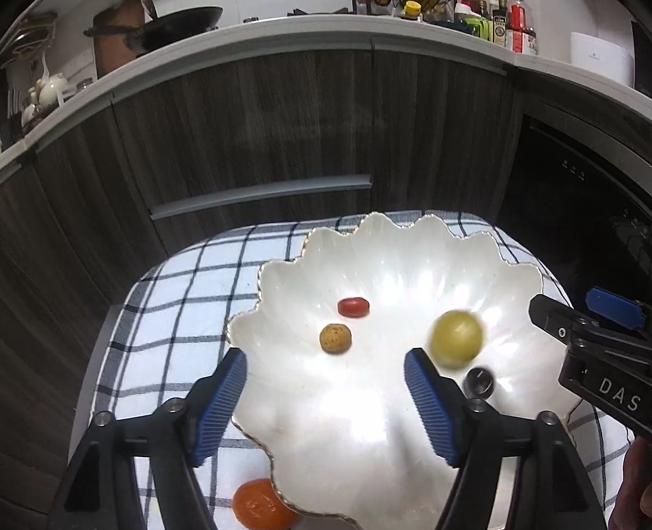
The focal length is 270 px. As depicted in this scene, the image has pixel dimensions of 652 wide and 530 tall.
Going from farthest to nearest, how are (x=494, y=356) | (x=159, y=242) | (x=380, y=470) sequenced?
(x=159, y=242), (x=494, y=356), (x=380, y=470)

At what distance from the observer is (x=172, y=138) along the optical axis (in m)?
0.492

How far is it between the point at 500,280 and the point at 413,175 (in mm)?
474

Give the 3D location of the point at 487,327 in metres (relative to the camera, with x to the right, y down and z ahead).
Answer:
(0.160, 0.060, 0.229)

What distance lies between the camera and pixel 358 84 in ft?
1.554

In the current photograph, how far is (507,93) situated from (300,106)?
0.531 metres

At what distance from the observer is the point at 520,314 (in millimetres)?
207

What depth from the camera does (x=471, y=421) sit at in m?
0.063

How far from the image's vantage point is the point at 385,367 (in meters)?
0.215

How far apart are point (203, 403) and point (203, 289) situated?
0.823ft

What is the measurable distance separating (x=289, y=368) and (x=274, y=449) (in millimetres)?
81

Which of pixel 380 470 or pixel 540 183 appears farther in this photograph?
pixel 540 183

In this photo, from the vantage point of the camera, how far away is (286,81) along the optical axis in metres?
0.457

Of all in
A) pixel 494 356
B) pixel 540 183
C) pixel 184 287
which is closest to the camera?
pixel 494 356

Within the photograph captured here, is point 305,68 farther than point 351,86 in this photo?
No

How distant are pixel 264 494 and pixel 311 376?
10.6 centimetres

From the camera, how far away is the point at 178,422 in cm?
6.1

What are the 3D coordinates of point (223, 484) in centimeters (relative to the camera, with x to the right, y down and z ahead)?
(-7.9, 16.6, 14.3)

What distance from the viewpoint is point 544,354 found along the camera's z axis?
0.169m

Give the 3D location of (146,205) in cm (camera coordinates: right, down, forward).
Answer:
(-47.3, -16.6, 58.8)

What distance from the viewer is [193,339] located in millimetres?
246

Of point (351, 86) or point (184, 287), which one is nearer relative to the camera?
point (184, 287)

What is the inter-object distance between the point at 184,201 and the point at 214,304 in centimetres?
44.9
